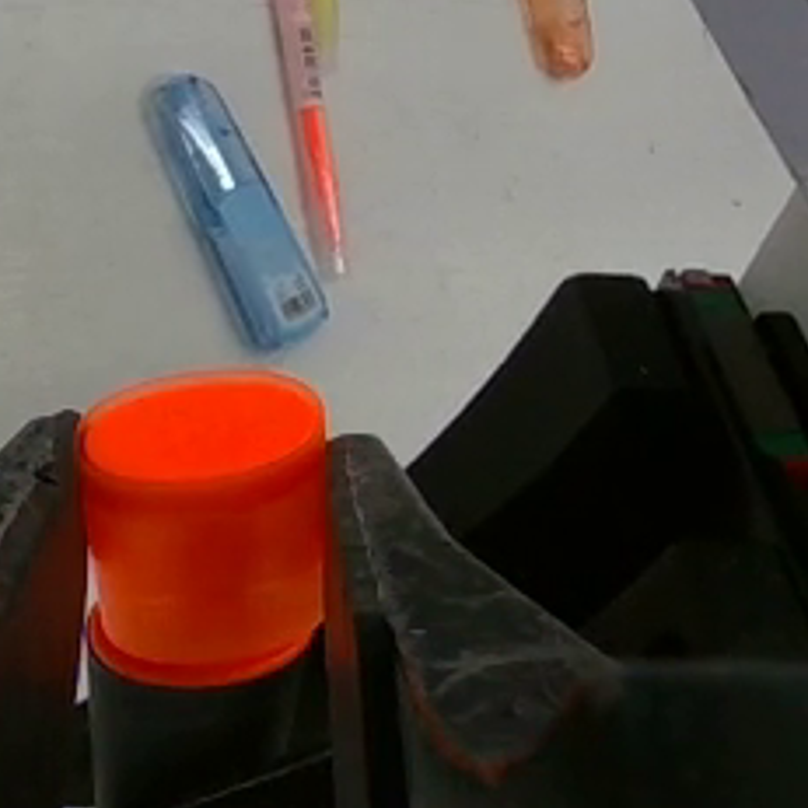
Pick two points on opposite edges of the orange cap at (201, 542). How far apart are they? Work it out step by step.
Physical size ≈ 3.6 cm
Edges: (201, 376), (201, 687)
Size in pixels = 687 - 376 = 311 px
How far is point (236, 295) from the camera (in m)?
0.410
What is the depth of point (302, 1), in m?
0.434
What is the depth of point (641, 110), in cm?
52.9
